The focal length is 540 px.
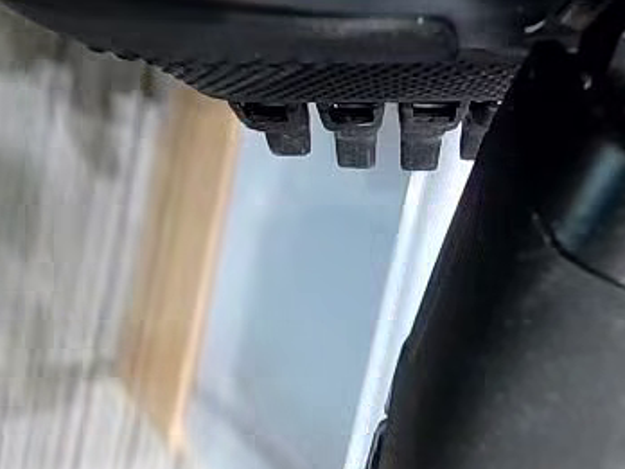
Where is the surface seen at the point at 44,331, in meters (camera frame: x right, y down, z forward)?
(-0.310, 0.112, 0.714)

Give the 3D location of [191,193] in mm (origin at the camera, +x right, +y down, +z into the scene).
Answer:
(-129, -47, 626)

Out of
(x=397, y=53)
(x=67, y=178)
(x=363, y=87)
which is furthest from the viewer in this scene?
(x=67, y=178)

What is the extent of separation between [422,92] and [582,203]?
0.045 metres

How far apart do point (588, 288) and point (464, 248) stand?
20 millimetres

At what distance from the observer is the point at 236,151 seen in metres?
0.549

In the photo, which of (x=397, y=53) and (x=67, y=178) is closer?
(x=397, y=53)

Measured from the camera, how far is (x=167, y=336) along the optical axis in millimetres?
651

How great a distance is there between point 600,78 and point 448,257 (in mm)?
37

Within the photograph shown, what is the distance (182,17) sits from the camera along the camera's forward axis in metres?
0.064

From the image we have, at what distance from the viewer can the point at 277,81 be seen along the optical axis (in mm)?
102

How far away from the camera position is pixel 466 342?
0.084m

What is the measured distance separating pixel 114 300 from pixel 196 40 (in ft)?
2.376

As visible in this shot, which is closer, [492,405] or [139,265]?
[492,405]

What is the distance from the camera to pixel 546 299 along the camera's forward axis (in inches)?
2.83

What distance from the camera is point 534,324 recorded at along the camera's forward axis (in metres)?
0.074

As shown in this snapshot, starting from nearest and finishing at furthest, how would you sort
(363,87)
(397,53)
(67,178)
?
(397,53)
(363,87)
(67,178)

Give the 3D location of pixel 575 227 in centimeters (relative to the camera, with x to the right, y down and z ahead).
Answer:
(3.4, -0.1, 6.5)

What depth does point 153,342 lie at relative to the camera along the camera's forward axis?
679 mm

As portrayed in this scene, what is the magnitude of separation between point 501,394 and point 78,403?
78.3 centimetres

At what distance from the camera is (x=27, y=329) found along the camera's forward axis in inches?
27.74

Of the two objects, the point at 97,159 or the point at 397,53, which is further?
the point at 97,159

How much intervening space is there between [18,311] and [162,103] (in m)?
0.288
